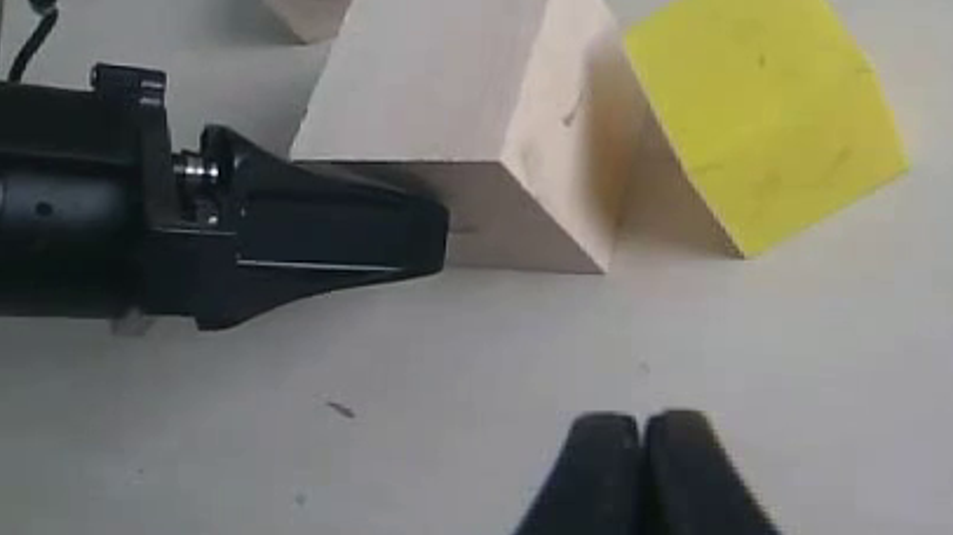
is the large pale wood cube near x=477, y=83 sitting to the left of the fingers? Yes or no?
Yes.
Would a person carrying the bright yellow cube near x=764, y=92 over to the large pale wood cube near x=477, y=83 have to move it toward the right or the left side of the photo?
Left.
